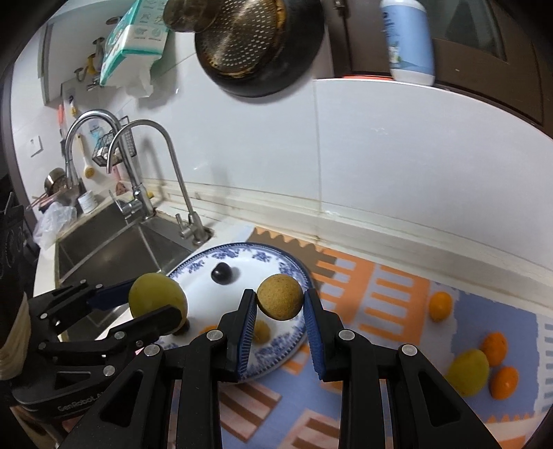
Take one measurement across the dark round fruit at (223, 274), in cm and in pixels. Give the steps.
Physical size: about 3.0 cm
Edge pixels: (216, 283), (230, 266)
Size in the image = sqrt((230 - 216)^2 + (283 - 266)^2) = 22 px
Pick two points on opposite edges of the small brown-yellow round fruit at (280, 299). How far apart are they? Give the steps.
Physical size: about 2.7 cm
Edge pixels: (280, 273), (280, 320)
Size in the image = 320 - 273 = 47 px
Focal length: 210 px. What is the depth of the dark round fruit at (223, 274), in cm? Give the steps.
Depth = focal length * physical size / size in the image = 210 * 3.0 / 22 = 28.6 cm
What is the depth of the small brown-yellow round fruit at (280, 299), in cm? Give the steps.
Depth = focal length * physical size / size in the image = 210 * 2.7 / 47 = 12.1 cm
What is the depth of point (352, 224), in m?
0.30
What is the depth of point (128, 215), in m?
0.48
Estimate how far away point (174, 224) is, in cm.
48.1
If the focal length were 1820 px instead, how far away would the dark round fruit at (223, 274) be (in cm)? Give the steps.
Depth = focal length * physical size / size in the image = 1820 * 3.0 / 22 = 248.2 cm
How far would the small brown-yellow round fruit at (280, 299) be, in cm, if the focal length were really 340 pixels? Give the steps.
Depth = focal length * physical size / size in the image = 340 * 2.7 / 47 = 19.5 cm
